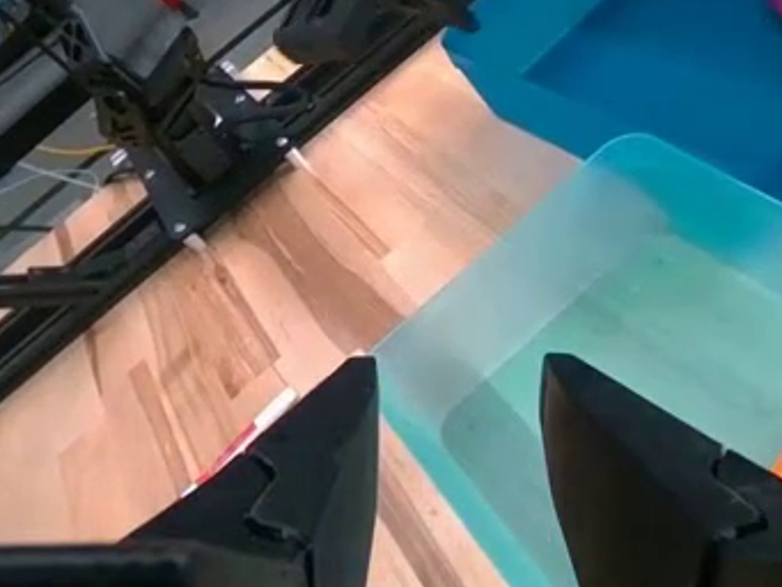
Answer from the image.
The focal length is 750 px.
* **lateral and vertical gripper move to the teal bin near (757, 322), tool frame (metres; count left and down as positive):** -0.16, 0.09
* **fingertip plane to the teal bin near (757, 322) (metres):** 0.22
